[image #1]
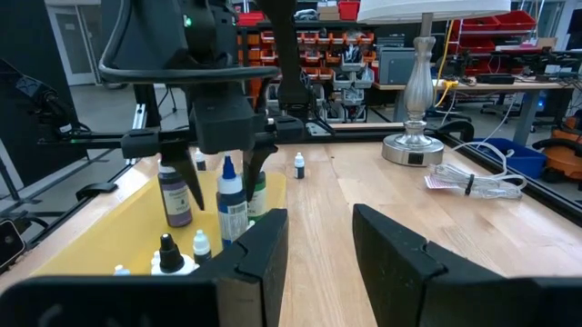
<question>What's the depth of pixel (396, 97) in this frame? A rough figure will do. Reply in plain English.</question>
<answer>The camera sees pixel (396, 97) at a depth of 239 centimetres.</answer>
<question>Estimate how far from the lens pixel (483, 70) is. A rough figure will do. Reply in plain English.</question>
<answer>Seen from the camera, pixel (483, 70) lies at a depth of 294 centimetres.</answer>
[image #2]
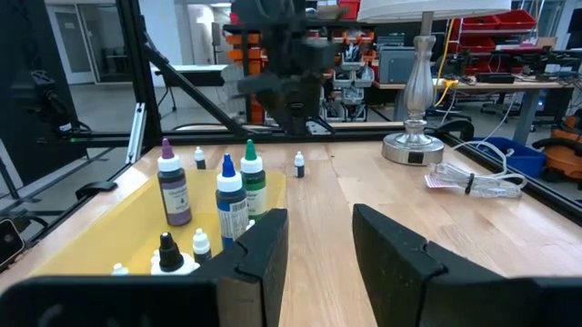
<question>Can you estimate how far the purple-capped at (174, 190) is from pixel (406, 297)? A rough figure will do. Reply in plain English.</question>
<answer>As the crow flies, pixel (406, 297) to the purple-capped at (174, 190) is 36 centimetres.</answer>
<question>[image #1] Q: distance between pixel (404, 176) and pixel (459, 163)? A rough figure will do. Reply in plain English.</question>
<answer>The vector from pixel (404, 176) to pixel (459, 163) has a length of 14 centimetres.</answer>
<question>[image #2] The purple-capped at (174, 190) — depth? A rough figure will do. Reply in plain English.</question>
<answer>From where the picture was taken, the purple-capped at (174, 190) is about 38 centimetres away.</answer>
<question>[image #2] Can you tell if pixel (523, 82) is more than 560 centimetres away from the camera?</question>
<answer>no</answer>
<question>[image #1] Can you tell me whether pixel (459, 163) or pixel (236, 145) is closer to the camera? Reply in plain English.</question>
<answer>Depth-wise, of pixel (459, 163) and pixel (236, 145), the nearer is pixel (236, 145).</answer>
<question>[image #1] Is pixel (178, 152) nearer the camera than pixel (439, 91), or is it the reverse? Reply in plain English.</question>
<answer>Of pixel (178, 152) and pixel (439, 91), the one in front from the camera's view is pixel (178, 152).</answer>
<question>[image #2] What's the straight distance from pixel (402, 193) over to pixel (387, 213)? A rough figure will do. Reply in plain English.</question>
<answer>The real-world distance between pixel (402, 193) and pixel (387, 213) is approximately 7 centimetres.</answer>
